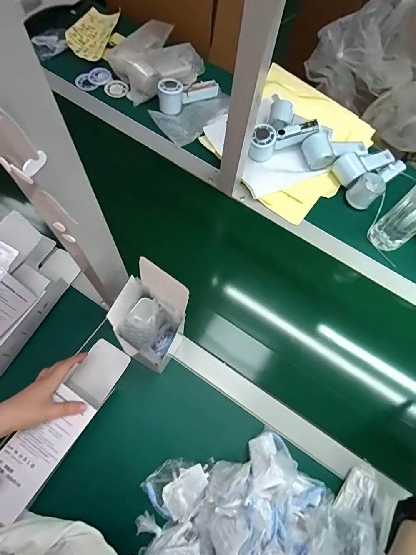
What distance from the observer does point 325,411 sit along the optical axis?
0.72m

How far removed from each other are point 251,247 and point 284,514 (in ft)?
3.08

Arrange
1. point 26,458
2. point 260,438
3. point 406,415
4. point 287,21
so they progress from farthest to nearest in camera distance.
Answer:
point 287,21 > point 406,415 > point 260,438 > point 26,458

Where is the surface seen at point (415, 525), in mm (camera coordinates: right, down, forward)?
(223, 265, 336)

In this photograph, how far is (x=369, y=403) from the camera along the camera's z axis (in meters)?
0.65

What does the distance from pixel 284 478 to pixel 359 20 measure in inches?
58.27

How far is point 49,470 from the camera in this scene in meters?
0.41

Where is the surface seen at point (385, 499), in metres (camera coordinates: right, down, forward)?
(0.265, 0.331, 0.469)

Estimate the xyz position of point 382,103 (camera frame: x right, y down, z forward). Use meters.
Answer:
(0.741, -0.741, 1.334)

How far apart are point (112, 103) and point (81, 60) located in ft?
0.56

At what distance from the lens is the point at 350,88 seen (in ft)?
4.74

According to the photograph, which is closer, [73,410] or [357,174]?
[73,410]

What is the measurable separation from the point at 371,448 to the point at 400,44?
1468 millimetres

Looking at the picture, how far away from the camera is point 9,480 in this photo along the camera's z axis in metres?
0.40

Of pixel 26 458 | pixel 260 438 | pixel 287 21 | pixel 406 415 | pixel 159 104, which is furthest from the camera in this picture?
pixel 287 21

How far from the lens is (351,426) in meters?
0.66

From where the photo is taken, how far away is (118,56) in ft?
2.42

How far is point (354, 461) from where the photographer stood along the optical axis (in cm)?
50.1

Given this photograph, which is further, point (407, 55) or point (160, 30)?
point (407, 55)

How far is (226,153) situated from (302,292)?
782 mm

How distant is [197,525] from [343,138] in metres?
0.81

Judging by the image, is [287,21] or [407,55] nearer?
[407,55]

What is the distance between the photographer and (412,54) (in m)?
1.22
